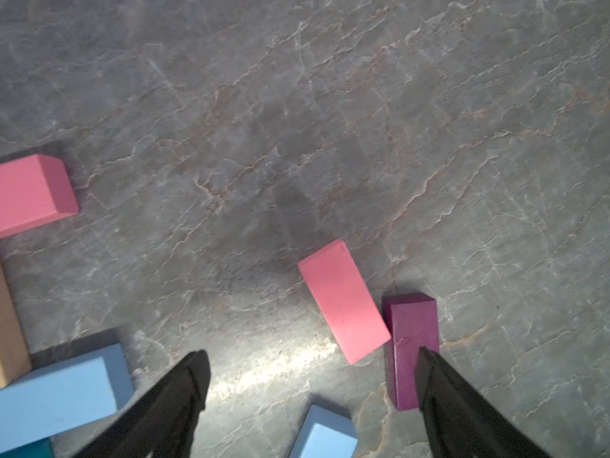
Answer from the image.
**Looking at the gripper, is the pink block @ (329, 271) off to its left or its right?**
Right, judging by the image.

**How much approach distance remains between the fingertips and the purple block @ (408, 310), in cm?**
Roughly 5.1 cm ahead of the tips.

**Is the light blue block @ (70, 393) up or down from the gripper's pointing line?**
In the gripper frame, pointing straight at the light blue block @ (70, 393) requires the gripper to move down.

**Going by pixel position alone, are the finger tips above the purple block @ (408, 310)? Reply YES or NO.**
NO.

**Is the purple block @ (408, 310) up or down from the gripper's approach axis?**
To aim directly at the purple block @ (408, 310), the end effector must shift, in its own frame, down.

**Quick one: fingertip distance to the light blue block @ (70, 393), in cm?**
About 12.9 cm from the light blue block @ (70, 393).

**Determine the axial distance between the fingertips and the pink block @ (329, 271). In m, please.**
That'd be 0.055 m.

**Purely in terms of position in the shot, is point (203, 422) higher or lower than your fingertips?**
In the shot, point (203, 422) appears lower than the fingertips.

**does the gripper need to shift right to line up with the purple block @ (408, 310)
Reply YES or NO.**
YES

